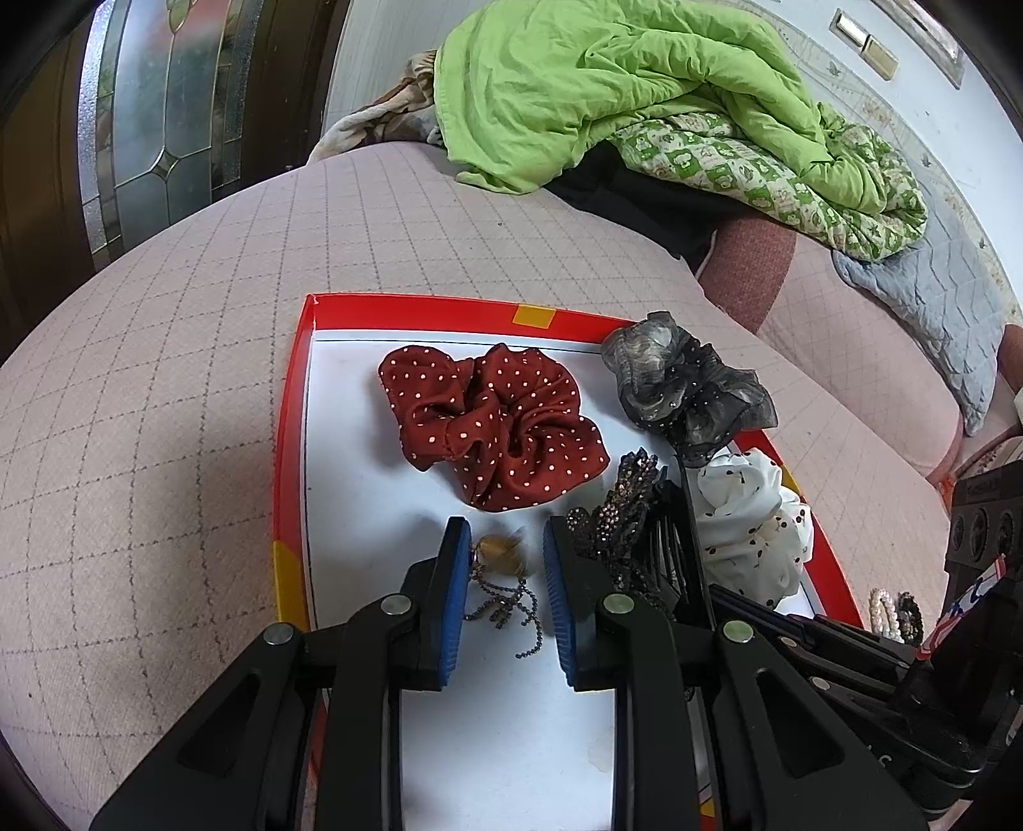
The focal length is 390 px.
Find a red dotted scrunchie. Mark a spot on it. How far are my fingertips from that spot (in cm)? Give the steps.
Where the fingertips would meet: at (507, 530), depth ≈ 13.1 cm
Red dotted scrunchie: at (492, 428), depth ≈ 12.7 cm
Ahead = object depth - fingertip depth = 12.7 - 13.1 = -0.4 cm
Right of the fingertips ≈ -0.5 cm
Down from the fingertips ≈ -3.5 cm
Straight-line distance = √(ahead² + right² + down²) = √((-0.4)² + (-0.5)² + (-3.5)²) = 3.6 cm
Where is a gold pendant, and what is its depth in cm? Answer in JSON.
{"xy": [499, 553], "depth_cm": 13.4}
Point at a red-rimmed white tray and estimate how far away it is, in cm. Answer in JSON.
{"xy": [291, 447], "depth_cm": 12.6}
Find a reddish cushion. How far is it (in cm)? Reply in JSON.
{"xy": [748, 269], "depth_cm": 44.6}
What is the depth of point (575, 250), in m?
0.366
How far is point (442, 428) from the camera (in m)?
0.119
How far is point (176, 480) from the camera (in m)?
0.115
